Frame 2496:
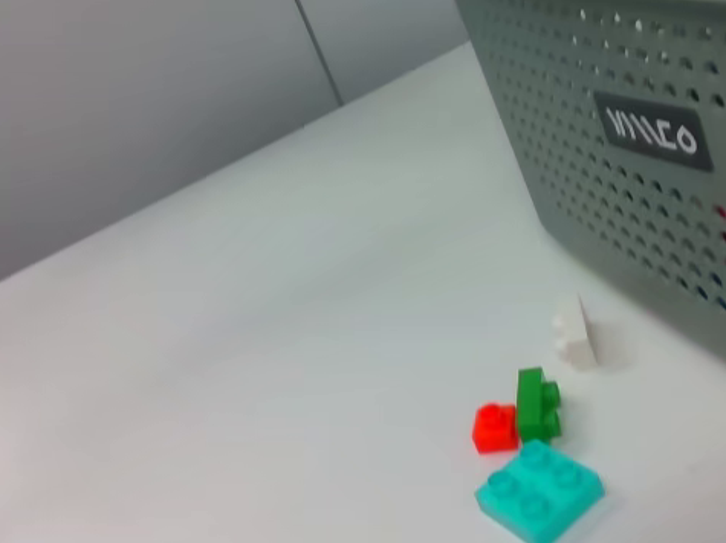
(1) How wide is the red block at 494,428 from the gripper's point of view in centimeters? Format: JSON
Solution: {"result_cm": 1.6}
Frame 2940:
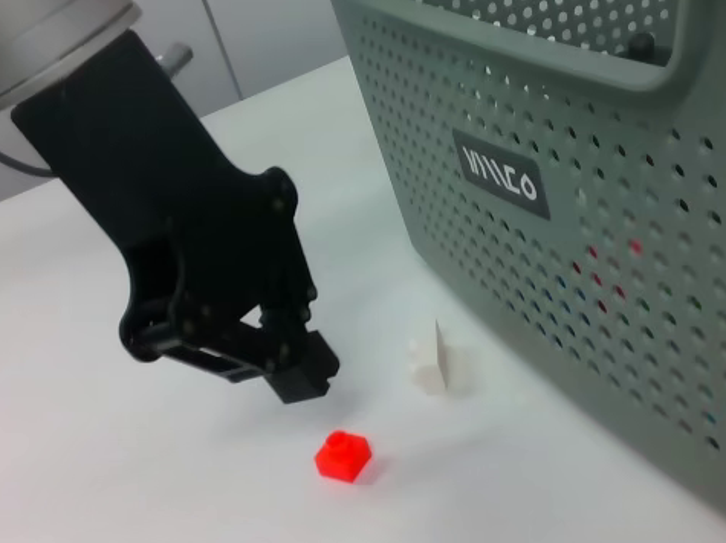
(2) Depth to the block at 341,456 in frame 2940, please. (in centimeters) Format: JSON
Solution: {"result_cm": 35.0}
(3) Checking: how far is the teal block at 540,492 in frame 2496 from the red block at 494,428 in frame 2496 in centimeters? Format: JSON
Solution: {"result_cm": 3.8}
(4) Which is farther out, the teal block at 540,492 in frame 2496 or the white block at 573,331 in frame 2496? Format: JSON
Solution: {"result": "white block"}
